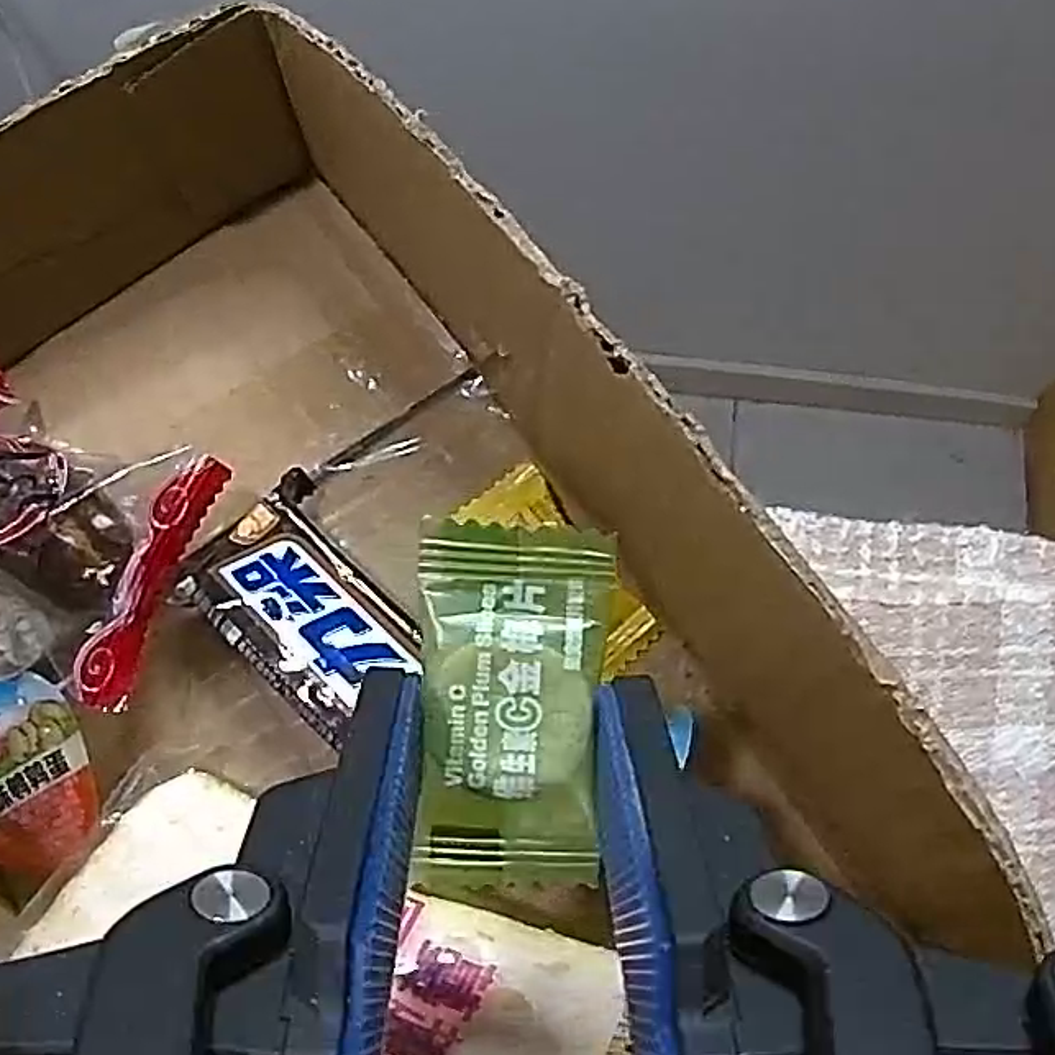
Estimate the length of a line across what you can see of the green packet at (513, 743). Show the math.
Physical size: about 4.3 cm
Endpoints: (511, 883), (518, 528)
Size in pixels = sqrt((518 - 511)^2 + (883 - 528)^2) = 355 px
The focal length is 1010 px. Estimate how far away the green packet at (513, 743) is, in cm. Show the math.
Distance = focal length * physical size / size in pixels = 1010 * 4.3 / 355 = 12.2 cm
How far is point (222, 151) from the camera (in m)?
0.23
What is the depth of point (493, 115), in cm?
64.2
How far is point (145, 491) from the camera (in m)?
0.21
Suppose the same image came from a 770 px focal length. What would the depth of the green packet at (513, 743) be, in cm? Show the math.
Distance = focal length * physical size / size in pixels = 770 * 4.3 / 355 = 9.3 cm
